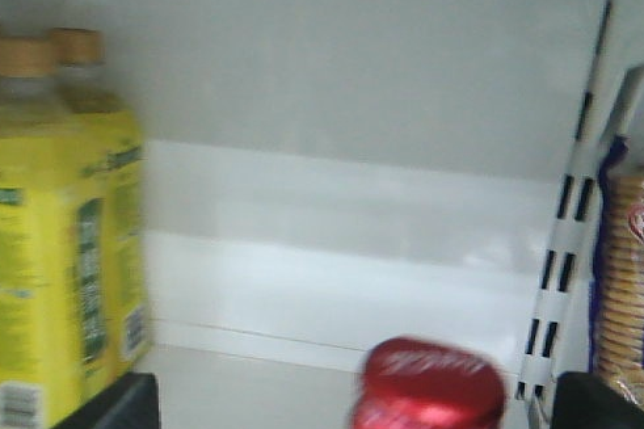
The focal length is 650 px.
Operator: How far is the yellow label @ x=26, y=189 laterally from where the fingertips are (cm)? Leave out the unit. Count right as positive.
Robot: -15.9
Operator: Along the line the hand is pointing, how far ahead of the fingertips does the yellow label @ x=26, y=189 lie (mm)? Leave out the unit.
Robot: 206
